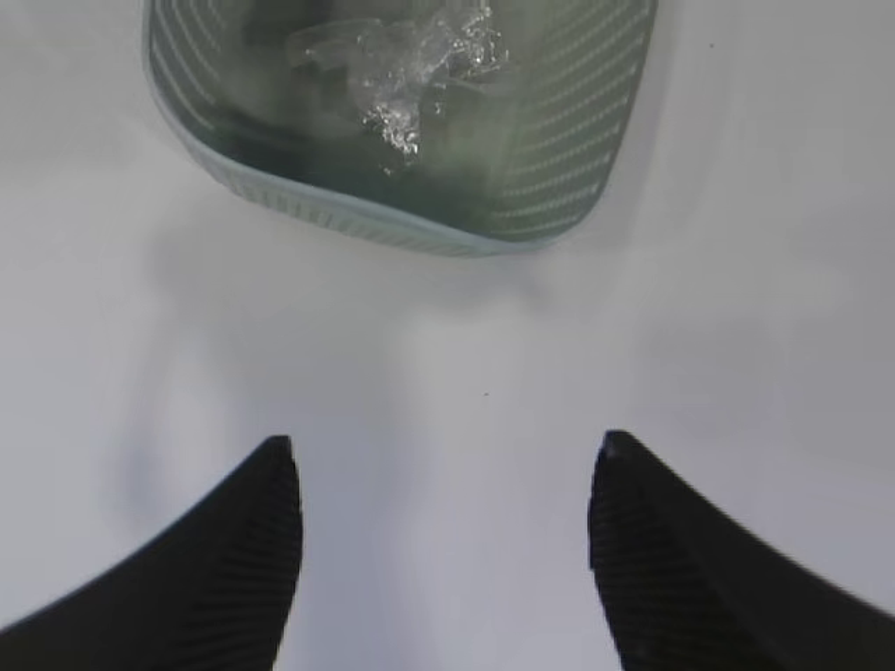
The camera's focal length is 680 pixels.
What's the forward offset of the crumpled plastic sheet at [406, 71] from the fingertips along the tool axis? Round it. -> Still 18 cm.
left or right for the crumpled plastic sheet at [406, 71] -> Left, judging by the image.
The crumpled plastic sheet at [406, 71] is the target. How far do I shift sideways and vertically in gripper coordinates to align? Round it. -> Move the gripper 1 cm to the left and 5 cm up.
